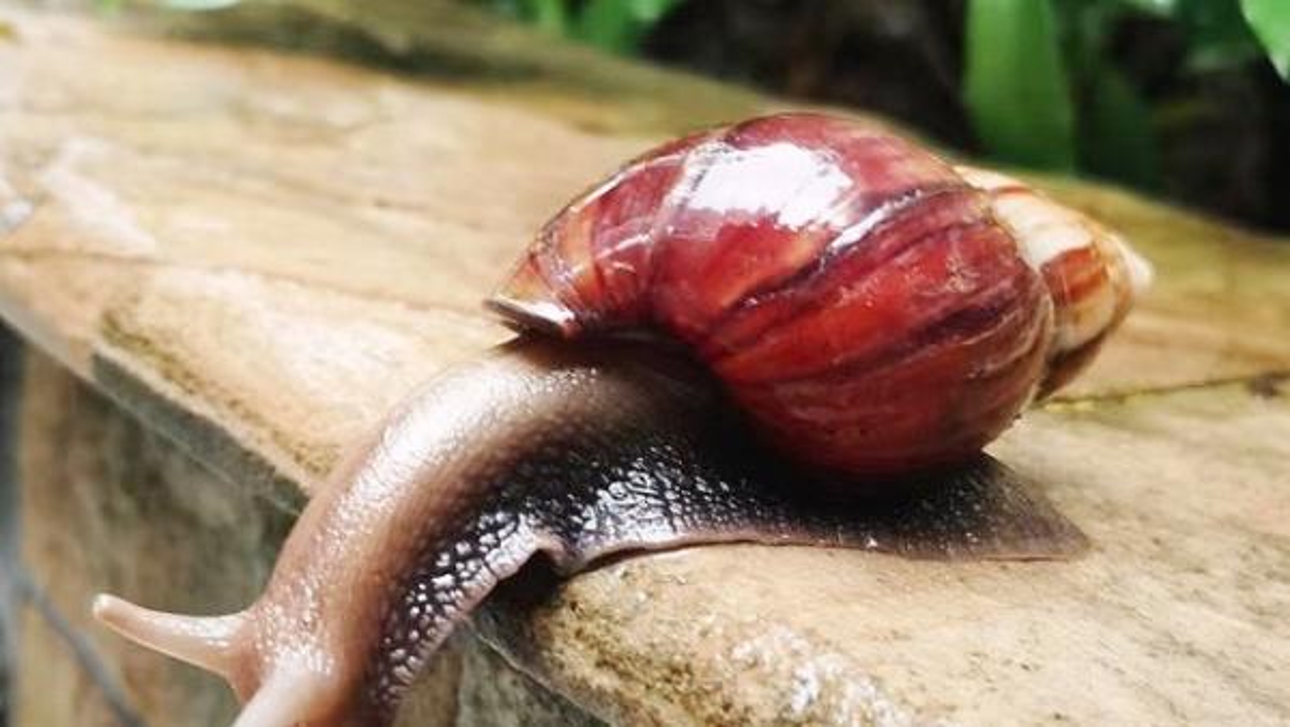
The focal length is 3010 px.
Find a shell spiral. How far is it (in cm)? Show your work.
Position in the image: (833, 282)
Edge pixels: (536, 244), (1110, 328)
Apparent size = sqrt((1110 - 536)^2 + (328 - 244)^2) = 580 px
Real size: about 6.5 cm
Distance = focal length * real size / apparent size = 3010 * 6.5 / 580 = 33.7 cm
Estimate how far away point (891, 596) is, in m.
0.33
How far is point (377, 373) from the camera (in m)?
0.37
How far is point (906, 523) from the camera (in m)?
0.34
